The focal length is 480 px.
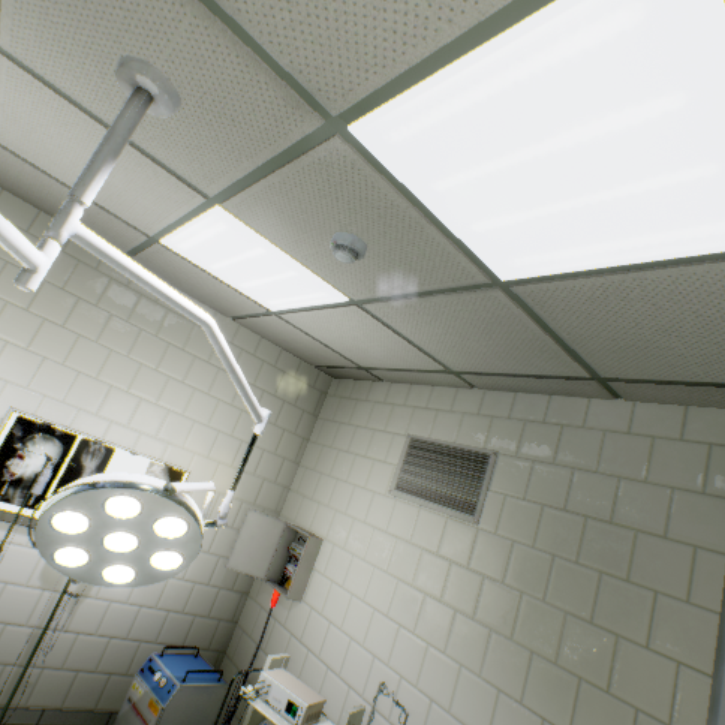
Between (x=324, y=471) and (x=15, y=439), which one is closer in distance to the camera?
(x=15, y=439)

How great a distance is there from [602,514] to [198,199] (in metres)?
2.69

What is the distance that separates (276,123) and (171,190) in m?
0.99

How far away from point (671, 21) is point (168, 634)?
477 cm

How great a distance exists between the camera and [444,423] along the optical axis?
372cm

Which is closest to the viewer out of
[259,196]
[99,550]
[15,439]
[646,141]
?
[646,141]

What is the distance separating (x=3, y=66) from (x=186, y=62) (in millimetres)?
984

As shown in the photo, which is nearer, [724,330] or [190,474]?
[724,330]

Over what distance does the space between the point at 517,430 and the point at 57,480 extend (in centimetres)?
323

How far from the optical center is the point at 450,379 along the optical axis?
3.65 meters

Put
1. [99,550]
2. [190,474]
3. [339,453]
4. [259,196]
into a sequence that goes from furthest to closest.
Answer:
1. [339,453]
2. [190,474]
3. [259,196]
4. [99,550]

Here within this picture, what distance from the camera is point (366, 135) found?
59.9 inches

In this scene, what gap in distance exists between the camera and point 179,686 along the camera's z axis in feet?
10.7

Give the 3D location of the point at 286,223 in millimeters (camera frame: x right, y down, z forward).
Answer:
(-367, -666, 2248)

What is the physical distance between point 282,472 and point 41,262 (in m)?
3.54

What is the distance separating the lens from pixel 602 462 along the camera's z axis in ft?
9.20

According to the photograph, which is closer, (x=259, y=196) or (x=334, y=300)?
(x=259, y=196)

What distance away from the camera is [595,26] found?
1003 mm

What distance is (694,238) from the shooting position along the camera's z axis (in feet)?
4.87

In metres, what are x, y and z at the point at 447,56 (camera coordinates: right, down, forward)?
(0.21, -0.77, 1.19)

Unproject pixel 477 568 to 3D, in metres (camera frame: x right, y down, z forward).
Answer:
(0.69, 1.26, 3.05)

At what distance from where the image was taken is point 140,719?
128 inches

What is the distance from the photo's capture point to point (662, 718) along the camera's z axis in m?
2.19
